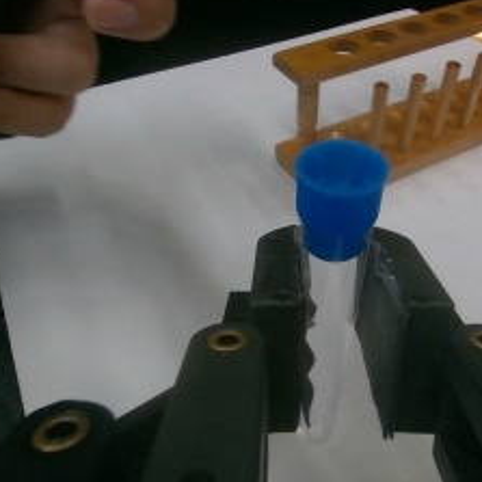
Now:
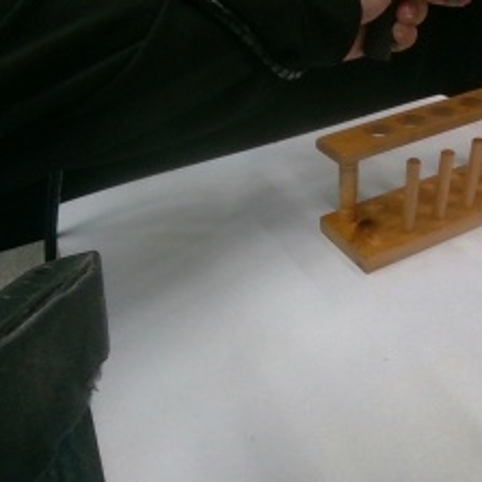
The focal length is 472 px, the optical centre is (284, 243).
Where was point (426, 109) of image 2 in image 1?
[397, 24]
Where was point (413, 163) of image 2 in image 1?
[381, 87]
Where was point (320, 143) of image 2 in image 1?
[277, 60]
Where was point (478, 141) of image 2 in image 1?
[453, 65]
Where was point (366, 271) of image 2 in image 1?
hidden
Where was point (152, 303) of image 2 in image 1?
[85, 240]
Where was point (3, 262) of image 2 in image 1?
out of view
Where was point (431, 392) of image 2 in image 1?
hidden
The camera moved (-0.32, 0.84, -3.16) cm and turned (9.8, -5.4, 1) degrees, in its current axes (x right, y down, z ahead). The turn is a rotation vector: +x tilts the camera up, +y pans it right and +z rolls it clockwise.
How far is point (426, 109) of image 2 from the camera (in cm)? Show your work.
Same point in image 1: (397, 24)
Lens distortion: small
Without the rotation = (397, 24) rotated by (-9.8, 5.4, -1) degrees = (434, 109)
Parallax in x = 434 - 426 = 8 px, too small to triangulate
Depth ≈ 37.4 cm
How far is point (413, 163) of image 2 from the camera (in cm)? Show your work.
Same point in image 1: (381, 87)
Lens distortion: small
Without the rotation = (381, 87) rotated by (-9.8, 5.4, -1) degrees = (421, 168)
Parallax in x = 421 - 413 = 8 px, too small to triangulate
Depth ≈ 32.5 cm
